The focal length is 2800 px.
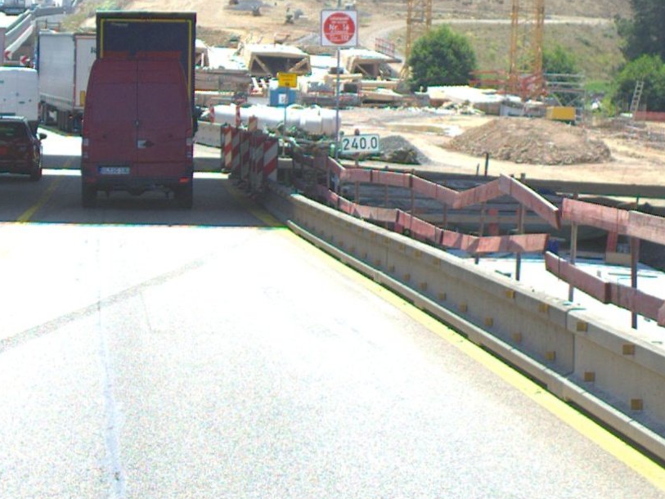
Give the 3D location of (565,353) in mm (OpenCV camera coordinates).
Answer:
(1416, 630, 17198)

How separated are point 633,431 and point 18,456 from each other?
3204 millimetres

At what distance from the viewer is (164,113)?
156ft

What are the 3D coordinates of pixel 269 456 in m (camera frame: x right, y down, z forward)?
(-0.29, 0.96, 13.17)

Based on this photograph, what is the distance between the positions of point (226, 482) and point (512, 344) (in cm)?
728

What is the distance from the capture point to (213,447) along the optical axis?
13431mm

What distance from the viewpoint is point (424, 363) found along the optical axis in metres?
18.5

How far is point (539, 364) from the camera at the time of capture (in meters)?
18.0

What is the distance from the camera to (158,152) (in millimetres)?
47536

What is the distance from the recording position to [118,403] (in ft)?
51.3

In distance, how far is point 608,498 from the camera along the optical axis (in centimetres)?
1196

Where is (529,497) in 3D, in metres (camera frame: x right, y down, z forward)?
(0.83, 1.04, 11.95)

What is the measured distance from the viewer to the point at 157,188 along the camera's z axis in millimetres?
48979

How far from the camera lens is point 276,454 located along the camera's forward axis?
1333 centimetres
